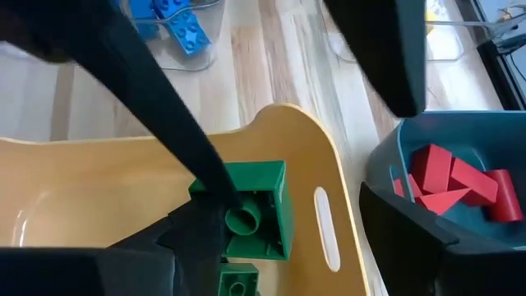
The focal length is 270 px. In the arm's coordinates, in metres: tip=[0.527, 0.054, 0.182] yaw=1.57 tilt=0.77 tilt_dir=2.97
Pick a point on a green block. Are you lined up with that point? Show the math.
Green block: pixel (250, 208)
Where the gripper would land if lowered vertically: (292, 196)
Gap right in the image ≈ -0.019 m
Gap up in the image ≈ -0.008 m
Image right, in the arm's axes = (cos(yaw), sin(yaw)) = (cos(1.57), sin(1.57)) = (0.001, 1.000)
Image up, in the arm's axes = (-sin(yaw), cos(yaw)) = (-1.000, 0.001)
Move = gap right * image right + gap up * image up = -0.019 * (0.001, 1.000) + (-0.008) * (-1.000, 0.001) = (0.008, -0.019) m
Goal = tip + move = (0.527, 0.054) + (0.008, -0.019) = (0.535, 0.035) m
Length of the move = sqrt(0.008^2 + (-0.019)^2) = 0.021 m
Lined up (within 0.02 m)? 0.021 >= 0.02, so no
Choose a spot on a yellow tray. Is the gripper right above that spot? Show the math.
Yellow tray: pixel (98, 189)
Where the gripper would land if lowered vertically: (292, 196)
Gap right in the image ≈ -0.147 m
Gap up in the image ≈ 0.038 m
Image right, in the arm's axes = (cos(yaw), sin(yaw)) = (cos(1.57), sin(1.57)) = (0.001, 1.000)
Image up, in the arm's axes = (-sin(yaw), cos(yaw)) = (-1.000, 0.001)
Move = gap right * image right + gap up * image up = -0.147 * (0.001, 1.000) + 0.038 * (-1.000, 0.001) = (-0.038, -0.147) m
Goal = tip + move = (0.527, 0.054) + (-0.038, -0.147) = (0.489, -0.093) m
Length of the move = sqrt((-0.038)^2 + (-0.147)^2) = 0.152 m
Lined up (within 0.02 m)? 0.152 >= 0.02, so no
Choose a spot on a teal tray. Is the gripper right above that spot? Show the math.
Teal tray: pixel (386, 164)
Where the gripper would land if lowered vertically: (292, 196)
Gap right in the image ≈ 0.133 m
Gap up in the image ≈ 0.067 m
Image right, in the arm's axes = (cos(yaw), sin(yaw)) = (cos(1.57), sin(1.57)) = (0.001, 1.000)
Image up, in the arm's axes = (-sin(yaw), cos(yaw)) = (-1.000, 0.001)
Move = gap right * image right + gap up * image up = 0.133 * (0.001, 1.000) + 0.067 * (-1.000, 0.001) = (-0.067, 0.133) m
Goal = tip + move = (0.527, 0.054) + (-0.067, 0.133) = (0.460, 0.187) m
Length of the move = sqrt((-0.067)^2 + 0.133^2) = 0.149 m
Lined up (within 0.02 m)? 0.149 >= 0.02, so no
